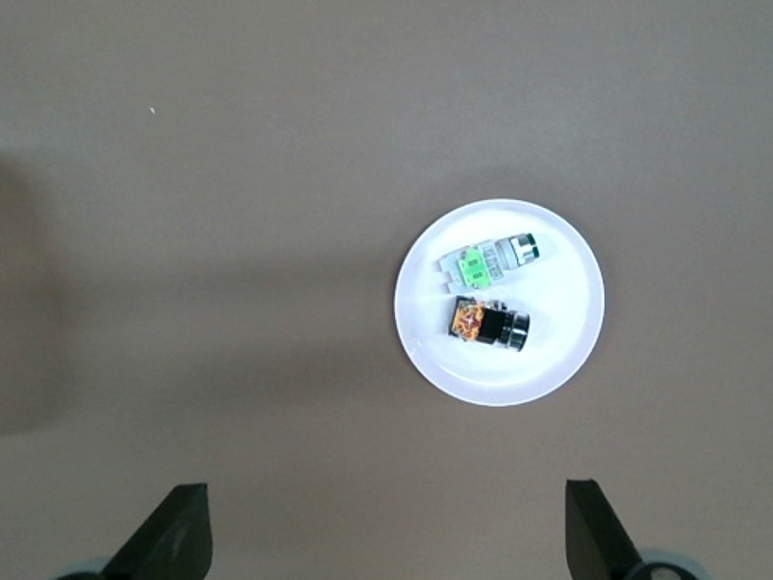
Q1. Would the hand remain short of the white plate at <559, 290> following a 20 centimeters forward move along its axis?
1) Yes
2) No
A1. 1)

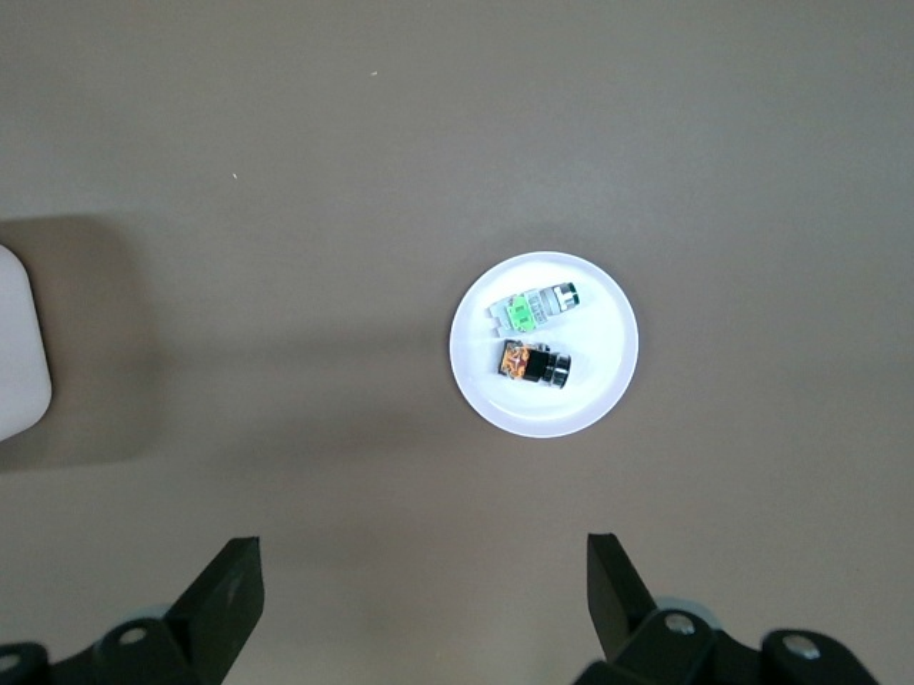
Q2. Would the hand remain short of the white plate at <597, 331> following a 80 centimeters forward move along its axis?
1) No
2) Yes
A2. 1)

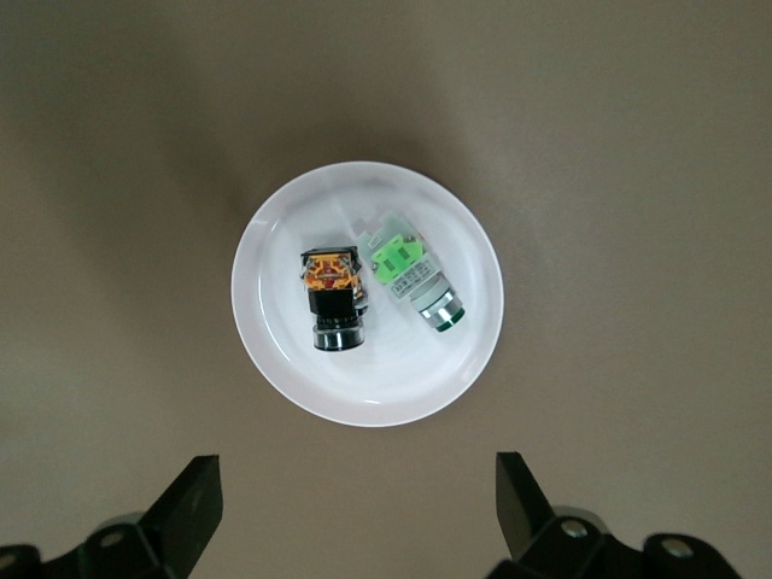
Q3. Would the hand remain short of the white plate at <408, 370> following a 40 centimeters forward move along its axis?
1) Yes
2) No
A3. 2)

